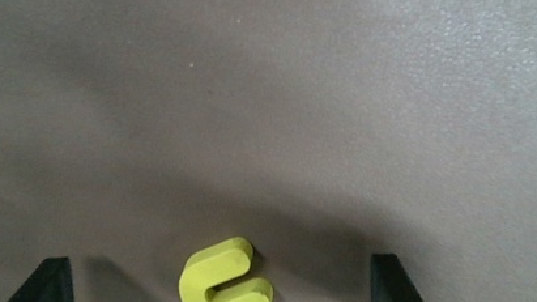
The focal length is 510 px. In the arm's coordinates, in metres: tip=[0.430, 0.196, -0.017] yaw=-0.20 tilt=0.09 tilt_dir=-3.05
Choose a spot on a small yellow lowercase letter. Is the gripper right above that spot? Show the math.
Small yellow lowercase letter: pixel (196, 288)
Where the gripper would land: (223, 263)
Offset right in the image ≈ -0.005 m
Offset up in the image ≈ 0.002 m
Image right, in the arm's axes = (cos(yaw), sin(yaw)) = (cos(-0.20), sin(-0.20)) = (0.980, -0.199)
Image up, in the arm's axes = (-sin(yaw), cos(yaw)) = (0.199, 0.980)
Move = offset right × image right + offset up × image up = -0.005 × (0.980, -0.199) + 0.002 × (0.199, 0.980) = (-0.005, 0.003) m
Goal = tip + move = (0.430, 0.196) + (-0.005, 0.003) = (0.425, 0.199) m
Length of the move = √((-0.005)² + 0.003²) = 0.006 m
Lined up (within 0.02 m)? 0.006 < 0.02, so yes
